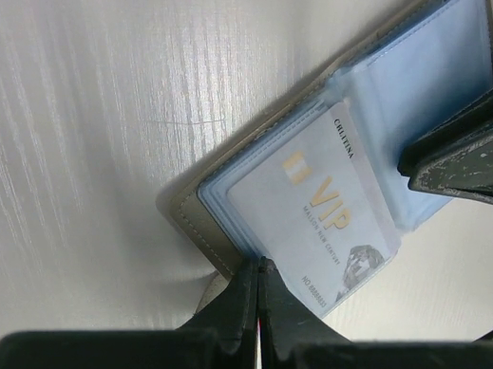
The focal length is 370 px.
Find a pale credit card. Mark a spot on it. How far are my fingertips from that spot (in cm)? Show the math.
Where the fingertips would meet: at (258, 268), depth ~ 14.9 cm
Pale credit card: at (312, 201), depth ~ 14.9 cm
Forward = object depth - fingertip depth = 14.9 - 14.9 = 0.0 cm
Right of the fingertips ~ 2.1 cm
Down from the fingertips ~ -2.7 cm
Total distance = sqrt(forward**2 + right**2 + down**2) = sqrt(0.0**2 + 2.1**2 + (-2.7)**2) = 3.4 cm
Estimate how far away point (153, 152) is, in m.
0.118
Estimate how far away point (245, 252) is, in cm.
14.6
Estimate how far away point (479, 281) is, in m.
0.275
